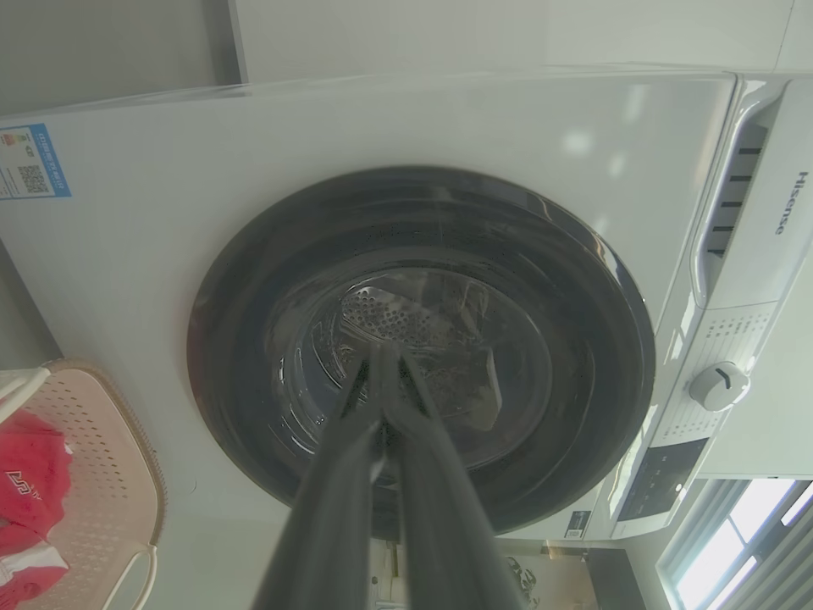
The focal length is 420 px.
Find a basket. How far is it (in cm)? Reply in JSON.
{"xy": [105, 535], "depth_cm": 51.8}
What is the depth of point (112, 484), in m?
0.528
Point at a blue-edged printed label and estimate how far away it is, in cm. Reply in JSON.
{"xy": [11, 155], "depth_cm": 38.7}
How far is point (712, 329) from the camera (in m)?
0.427
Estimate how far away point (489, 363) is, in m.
0.471
